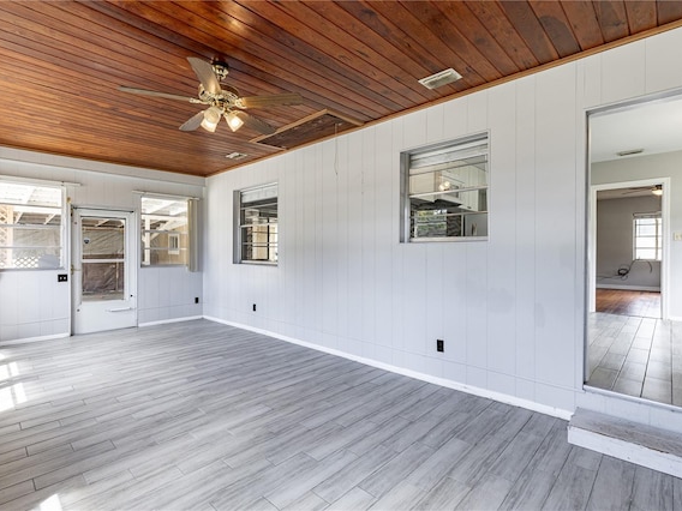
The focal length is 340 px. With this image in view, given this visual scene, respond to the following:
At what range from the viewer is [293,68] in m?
2.81

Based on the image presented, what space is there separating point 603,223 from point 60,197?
12534mm

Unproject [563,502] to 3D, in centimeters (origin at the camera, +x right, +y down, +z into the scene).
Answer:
(118, 130, 180)

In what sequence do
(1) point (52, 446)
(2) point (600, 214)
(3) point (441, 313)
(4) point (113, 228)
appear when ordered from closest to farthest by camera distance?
(1) point (52, 446) → (3) point (441, 313) → (4) point (113, 228) → (2) point (600, 214)

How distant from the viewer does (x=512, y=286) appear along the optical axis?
9.70ft

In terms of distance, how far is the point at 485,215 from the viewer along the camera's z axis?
3221 millimetres

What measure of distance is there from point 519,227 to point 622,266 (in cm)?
890

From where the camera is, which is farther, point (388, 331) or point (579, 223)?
point (388, 331)

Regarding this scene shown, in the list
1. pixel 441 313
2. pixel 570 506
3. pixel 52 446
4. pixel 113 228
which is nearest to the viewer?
pixel 570 506

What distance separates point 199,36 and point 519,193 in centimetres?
275

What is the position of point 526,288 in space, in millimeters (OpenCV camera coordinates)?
(1569, 279, 2876)

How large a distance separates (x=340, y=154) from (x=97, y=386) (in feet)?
12.0

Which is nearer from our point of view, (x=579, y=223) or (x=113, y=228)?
(x=579, y=223)

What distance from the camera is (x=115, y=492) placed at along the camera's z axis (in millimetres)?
1883

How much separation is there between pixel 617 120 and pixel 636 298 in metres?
5.53

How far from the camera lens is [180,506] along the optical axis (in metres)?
1.77

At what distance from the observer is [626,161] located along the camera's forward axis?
5519 mm

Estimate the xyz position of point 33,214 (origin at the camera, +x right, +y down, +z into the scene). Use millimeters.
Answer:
(-4582, -616, 5102)

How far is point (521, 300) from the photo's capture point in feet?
9.53

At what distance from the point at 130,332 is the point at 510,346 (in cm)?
560

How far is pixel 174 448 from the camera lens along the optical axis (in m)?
2.33

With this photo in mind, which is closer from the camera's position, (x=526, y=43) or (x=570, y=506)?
(x=570, y=506)

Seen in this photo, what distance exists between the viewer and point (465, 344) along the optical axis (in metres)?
3.24
